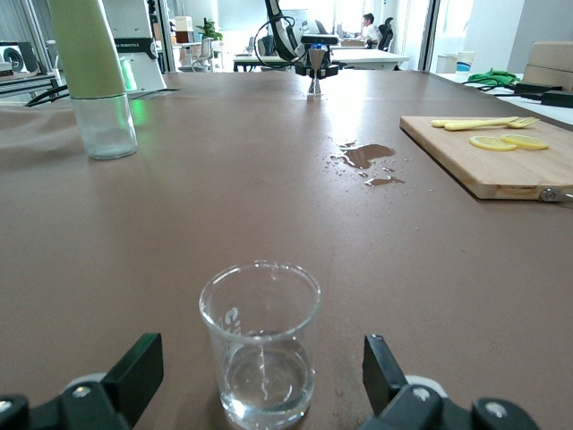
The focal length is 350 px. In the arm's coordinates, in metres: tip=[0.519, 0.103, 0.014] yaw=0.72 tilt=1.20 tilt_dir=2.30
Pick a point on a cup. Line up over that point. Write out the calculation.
Cup: pixel (260, 306)
Where the gripper would land: (268, 377)
Error right in the image ≈ -0.004 m
Error up in the image ≈ 0.017 m
Image right, in the arm's axes = (cos(yaw), sin(yaw)) = (cos(0.72), sin(0.72)) = (0.752, 0.659)
Image up, in the arm's axes = (-sin(yaw), cos(yaw)) = (-0.659, 0.752)
Move = error right × image right + error up × image up = -0.004 × (0.752, 0.659) + 0.017 × (-0.659, 0.752) = (-0.014, 0.010) m
New position = tip + move = (0.519, 0.103) + (-0.014, 0.010) = (0.505, 0.113) m
Length of the move = √((-0.014)² + 0.010²) = 0.017 m
Lined up to begin with (within 0.02 m)? 0.017 < 0.02, so yes
